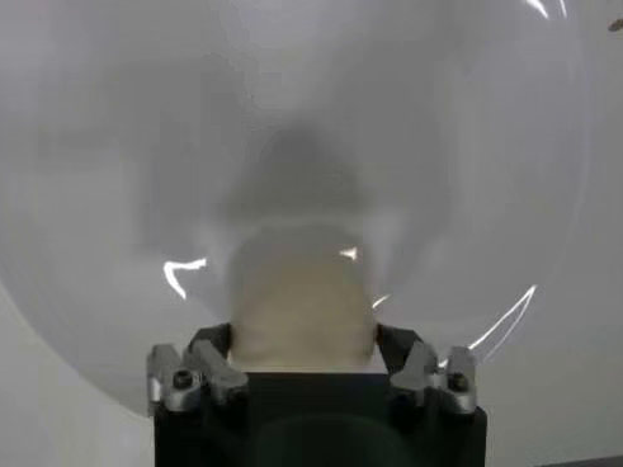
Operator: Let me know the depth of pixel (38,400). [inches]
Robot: About 9.1 inches.
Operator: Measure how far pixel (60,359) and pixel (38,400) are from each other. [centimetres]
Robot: Around 2.8 centimetres, point to point.
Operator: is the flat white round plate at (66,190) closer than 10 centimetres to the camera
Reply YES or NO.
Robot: NO
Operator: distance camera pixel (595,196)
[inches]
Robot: Around 10.4 inches.
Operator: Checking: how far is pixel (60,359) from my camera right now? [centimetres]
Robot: About 23.1 centimetres from the camera.
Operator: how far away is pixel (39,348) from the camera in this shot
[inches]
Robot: Pixel (39,348) sits about 9.0 inches away.
